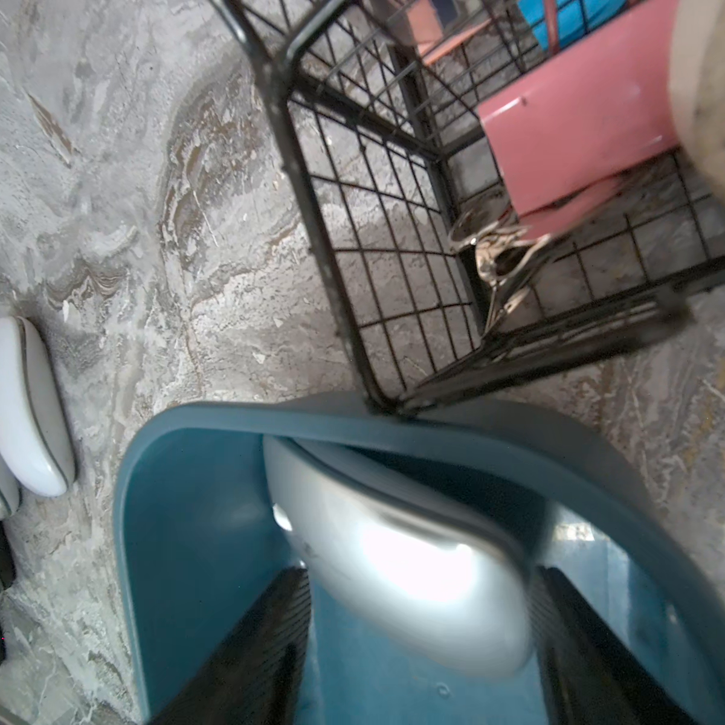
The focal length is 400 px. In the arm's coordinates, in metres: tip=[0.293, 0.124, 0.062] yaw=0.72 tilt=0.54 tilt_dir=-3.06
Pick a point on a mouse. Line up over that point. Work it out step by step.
Mouse: pixel (400, 533)
Where the gripper would land: (430, 582)
Offset right in the image ~ -0.008 m
Offset up in the image ~ 0.011 m
Image right, in the arm's axes = (cos(yaw), sin(yaw)) = (cos(0.72), sin(0.72)) = (0.752, 0.659)
Image up, in the arm's axes = (-sin(yaw), cos(yaw)) = (-0.659, 0.752)
Move = offset right * image right + offset up * image up = -0.008 * (0.752, 0.659) + 0.011 * (-0.659, 0.752) = (-0.013, 0.003) m
Target = tip + move = (0.293, 0.124) + (-0.013, 0.003) = (0.280, 0.127) m
Distance to move = sqrt((-0.013)**2 + 0.003**2) = 0.013 m
Lined up to begin with (within 0.02 m)? 0.013 < 0.02, so yes
